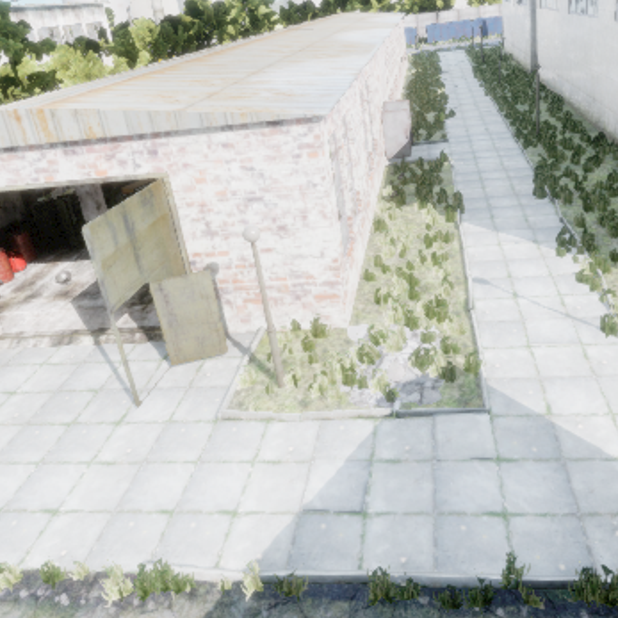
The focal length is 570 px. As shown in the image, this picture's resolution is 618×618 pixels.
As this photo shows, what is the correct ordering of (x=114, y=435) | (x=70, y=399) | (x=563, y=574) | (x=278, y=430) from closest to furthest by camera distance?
(x=563, y=574) < (x=278, y=430) < (x=114, y=435) < (x=70, y=399)

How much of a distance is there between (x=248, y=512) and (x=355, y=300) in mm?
6325

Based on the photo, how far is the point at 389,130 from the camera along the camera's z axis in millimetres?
24011

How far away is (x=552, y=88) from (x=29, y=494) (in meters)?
33.8

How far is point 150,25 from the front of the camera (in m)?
38.1

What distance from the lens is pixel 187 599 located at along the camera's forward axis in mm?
8463

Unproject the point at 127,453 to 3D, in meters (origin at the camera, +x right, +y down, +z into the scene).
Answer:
(-3.18, 2.42, 11.12)

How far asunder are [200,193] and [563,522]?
29.5 feet

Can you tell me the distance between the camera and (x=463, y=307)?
13334 millimetres

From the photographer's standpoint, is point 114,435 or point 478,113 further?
point 478,113

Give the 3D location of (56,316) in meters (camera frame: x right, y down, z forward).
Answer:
(-6.71, 0.00, 16.17)

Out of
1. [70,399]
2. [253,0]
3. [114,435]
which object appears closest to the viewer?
[114,435]

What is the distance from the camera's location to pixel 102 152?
12270 millimetres

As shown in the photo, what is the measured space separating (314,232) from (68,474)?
630cm

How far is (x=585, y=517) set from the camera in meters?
8.26

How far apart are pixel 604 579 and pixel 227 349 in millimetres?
8258

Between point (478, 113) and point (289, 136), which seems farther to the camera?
point (478, 113)

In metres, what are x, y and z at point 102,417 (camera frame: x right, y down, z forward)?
(-3.99, 1.97, 12.14)

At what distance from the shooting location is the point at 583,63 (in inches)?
993

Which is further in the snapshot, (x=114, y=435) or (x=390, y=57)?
(x=390, y=57)

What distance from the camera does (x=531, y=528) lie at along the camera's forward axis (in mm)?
8297

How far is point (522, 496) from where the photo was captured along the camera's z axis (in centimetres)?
875

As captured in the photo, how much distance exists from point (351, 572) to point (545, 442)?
3746 mm
